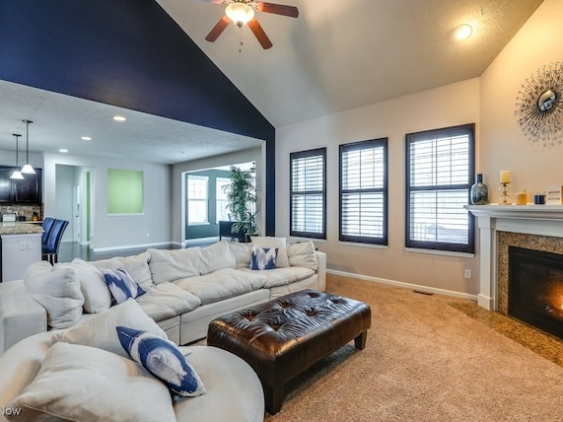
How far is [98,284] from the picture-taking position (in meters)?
2.49

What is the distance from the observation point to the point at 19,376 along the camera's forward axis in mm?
1087

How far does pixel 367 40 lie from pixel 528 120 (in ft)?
7.05

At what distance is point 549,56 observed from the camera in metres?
3.08

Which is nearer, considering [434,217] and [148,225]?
[434,217]

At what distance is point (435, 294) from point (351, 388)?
2752 millimetres

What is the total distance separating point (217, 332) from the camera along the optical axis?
6.99 ft

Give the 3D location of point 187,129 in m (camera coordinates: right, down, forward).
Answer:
(-1.59, -1.38, 5.05)

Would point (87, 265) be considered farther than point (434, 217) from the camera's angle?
No

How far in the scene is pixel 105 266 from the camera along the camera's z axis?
2.86 meters

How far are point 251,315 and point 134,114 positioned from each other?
3.44 metres

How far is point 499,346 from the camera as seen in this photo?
8.93ft

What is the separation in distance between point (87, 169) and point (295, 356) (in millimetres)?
9053

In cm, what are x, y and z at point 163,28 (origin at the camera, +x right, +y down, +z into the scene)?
(-174, -268, 437)

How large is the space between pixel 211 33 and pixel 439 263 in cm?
417

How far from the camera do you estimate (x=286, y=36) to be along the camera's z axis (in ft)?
13.9

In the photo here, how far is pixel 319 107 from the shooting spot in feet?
17.7

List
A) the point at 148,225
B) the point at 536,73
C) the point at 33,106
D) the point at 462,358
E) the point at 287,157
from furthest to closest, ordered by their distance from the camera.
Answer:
the point at 148,225 → the point at 287,157 → the point at 33,106 → the point at 536,73 → the point at 462,358

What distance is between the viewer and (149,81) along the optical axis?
423 centimetres

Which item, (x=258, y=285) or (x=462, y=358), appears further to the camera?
(x=258, y=285)

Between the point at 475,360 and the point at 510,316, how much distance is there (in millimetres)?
1360

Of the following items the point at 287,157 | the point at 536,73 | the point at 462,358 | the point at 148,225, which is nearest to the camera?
the point at 462,358

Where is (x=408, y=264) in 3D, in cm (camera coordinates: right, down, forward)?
(196, 83, 458)
